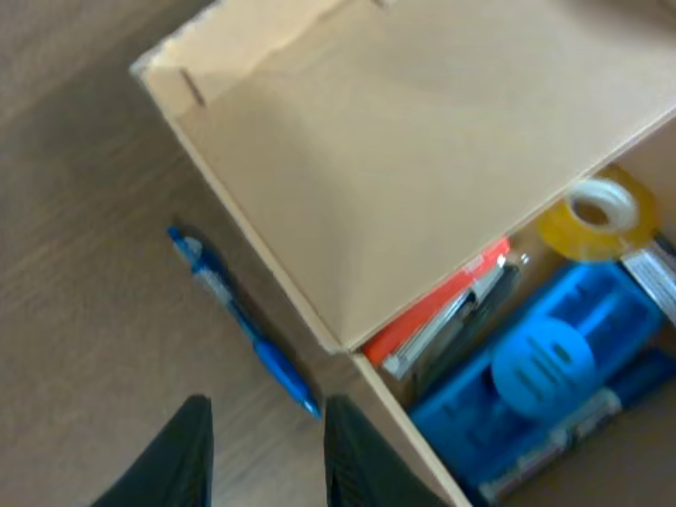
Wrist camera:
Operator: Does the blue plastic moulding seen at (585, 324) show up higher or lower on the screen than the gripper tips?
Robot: higher
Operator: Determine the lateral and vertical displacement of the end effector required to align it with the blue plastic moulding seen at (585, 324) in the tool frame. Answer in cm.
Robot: 17.1 to the right and 7.1 down
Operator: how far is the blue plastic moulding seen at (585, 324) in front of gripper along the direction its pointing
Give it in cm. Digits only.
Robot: 13.6
